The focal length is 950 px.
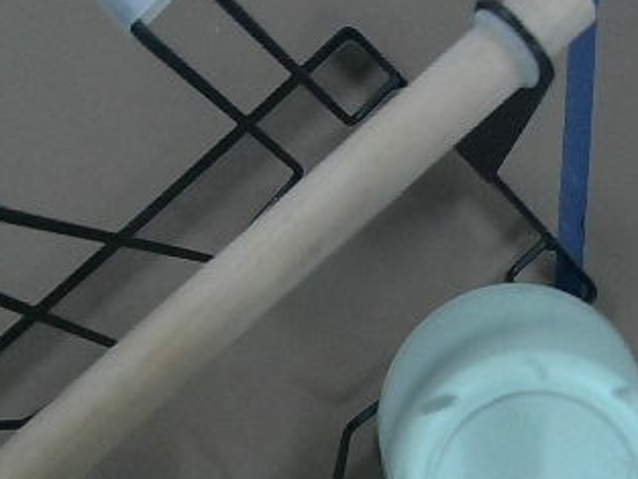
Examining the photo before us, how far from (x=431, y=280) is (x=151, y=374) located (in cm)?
19.0

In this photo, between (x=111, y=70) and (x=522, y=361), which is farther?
(x=111, y=70)

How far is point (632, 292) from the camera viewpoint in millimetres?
338

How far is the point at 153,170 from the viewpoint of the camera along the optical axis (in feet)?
1.178

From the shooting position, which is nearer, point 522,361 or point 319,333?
point 522,361

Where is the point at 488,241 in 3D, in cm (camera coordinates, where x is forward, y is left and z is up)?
(34.4, -6.2, -0.1)

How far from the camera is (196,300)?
16.9cm

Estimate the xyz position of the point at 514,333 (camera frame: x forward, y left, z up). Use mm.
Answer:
(200, -42, -20)

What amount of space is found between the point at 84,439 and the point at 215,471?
7.23 inches

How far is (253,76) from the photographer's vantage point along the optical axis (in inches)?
14.09

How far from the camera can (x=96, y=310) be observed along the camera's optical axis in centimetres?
35.7

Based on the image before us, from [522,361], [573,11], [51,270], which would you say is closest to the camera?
[573,11]

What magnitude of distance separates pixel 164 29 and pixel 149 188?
59mm

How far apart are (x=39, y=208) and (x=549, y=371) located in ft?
0.766

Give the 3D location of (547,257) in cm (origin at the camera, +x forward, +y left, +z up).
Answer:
(34.2, -8.4, -0.7)

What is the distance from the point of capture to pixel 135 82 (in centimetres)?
36.1

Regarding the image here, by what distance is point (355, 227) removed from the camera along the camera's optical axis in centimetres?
17.2

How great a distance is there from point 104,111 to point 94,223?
42 mm

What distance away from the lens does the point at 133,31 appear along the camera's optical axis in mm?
200

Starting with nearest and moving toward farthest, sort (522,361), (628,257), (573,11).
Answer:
(573,11)
(522,361)
(628,257)

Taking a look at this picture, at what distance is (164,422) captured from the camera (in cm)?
35.1

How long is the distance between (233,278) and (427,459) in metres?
0.058

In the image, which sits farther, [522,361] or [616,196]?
[616,196]
